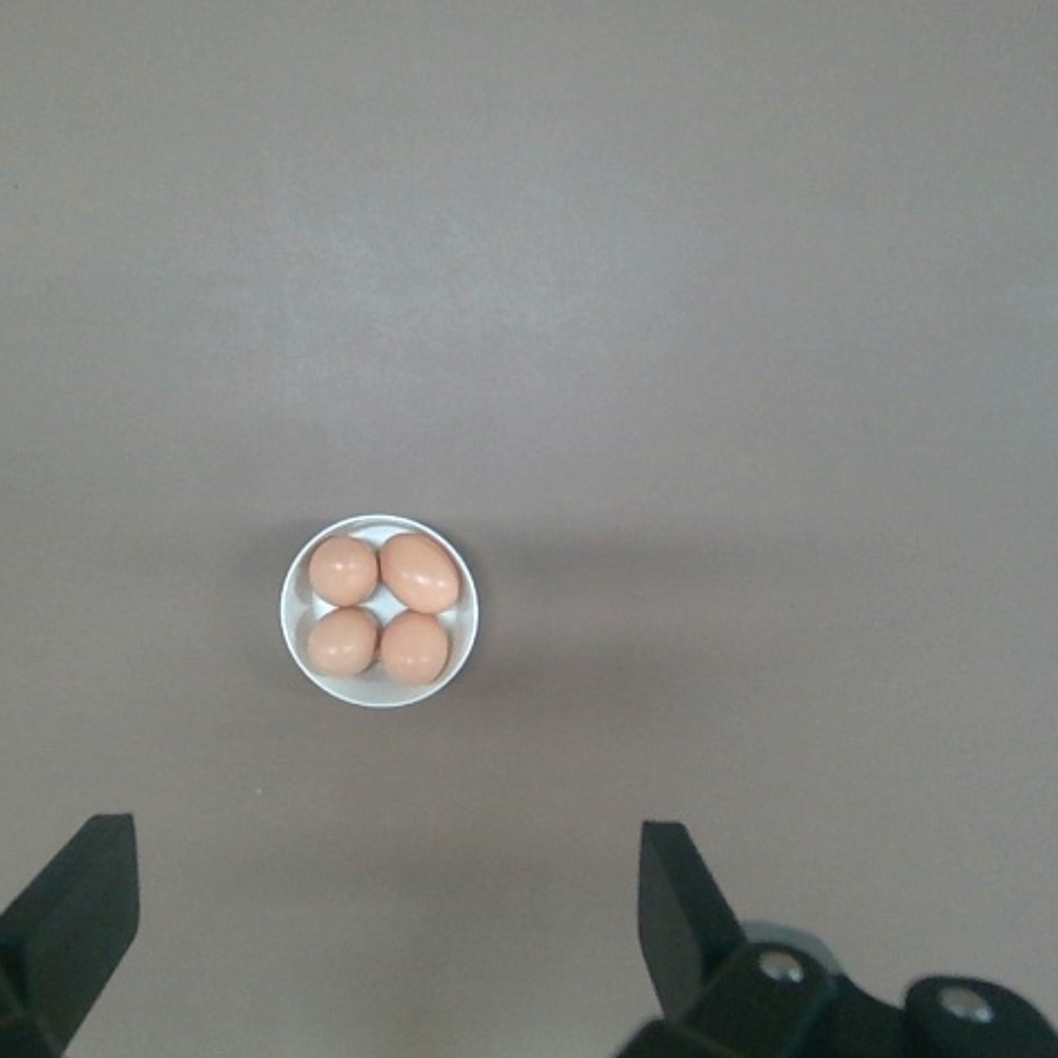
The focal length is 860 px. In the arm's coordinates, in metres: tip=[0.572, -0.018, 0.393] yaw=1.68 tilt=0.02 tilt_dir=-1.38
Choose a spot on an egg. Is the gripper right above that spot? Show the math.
Egg: pixel (419, 572)
Where the gripper would land: (441, 559)
Gap right in the picture ≈ -0.014 m
Gap up in the picture ≈ -0.008 m
Picture right, in the arm's axes = (cos(yaw), sin(yaw)) = (cos(1.68), sin(1.68)) = (-0.109, 0.994)
Picture up, in the arm's axes = (-sin(yaw), cos(yaw)) = (-0.994, -0.109)
Move = gap right × picture right + gap up × picture up = -0.014 × (-0.109, 0.994) + (-0.008) × (-0.994, -0.109) = (0.009, -0.013) m
Goal = tip + move = (0.572, -0.018) + (0.009, -0.013) = (0.581, -0.031) m
Distance to move = √(0.009² + (-0.013)²) = 0.016 m
Lined up (within 0.02 m)? 0.016 < 0.02, so yes
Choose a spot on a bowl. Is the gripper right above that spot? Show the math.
Bowl: pixel (302, 609)
Where the gripper would land: (441, 559)
Gap right in the picture ≈ -0.089 m
Gap up in the picture ≈ -0.033 m
Picture right, in the arm's axes = (cos(yaw), sin(yaw)) = (cos(1.68), sin(1.68)) = (-0.109, 0.994)
Picture up, in the arm's axes = (-sin(yaw), cos(yaw)) = (-0.994, -0.109)
Move = gap right × picture right + gap up × picture up = -0.089 × (-0.109, 0.994) + (-0.033) × (-0.994, -0.109) = (0.043, -0.085) m
Goal = tip + move = (0.572, -0.018) + (0.043, -0.085) = (0.615, -0.103) m
Distance to move = √(0.043² + (-0.085)²) = 0.095 m
Lined up (within 0.02 m)? 0.095 ≥ 0.02, so no
